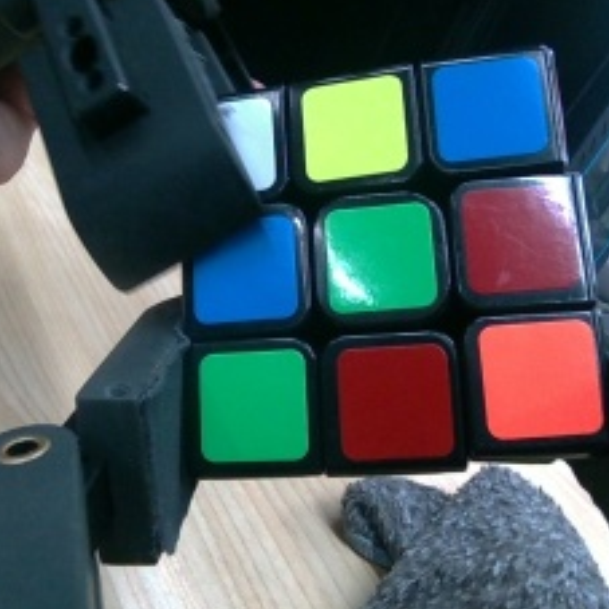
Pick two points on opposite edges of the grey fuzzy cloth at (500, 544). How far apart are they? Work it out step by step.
Actual size ≈ 7.6 cm
Opposite edges: (355, 548), (583, 542)
Size in pixels = sqrt((583 - 355)^2 + (548 - 542)^2) = 228 px
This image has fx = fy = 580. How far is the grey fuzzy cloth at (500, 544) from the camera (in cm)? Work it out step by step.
Distance = focal length * actual size / size in pixels = 580 * 7.6 / 228 = 19.3 cm
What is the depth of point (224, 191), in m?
0.077
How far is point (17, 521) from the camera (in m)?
0.053
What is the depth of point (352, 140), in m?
0.080
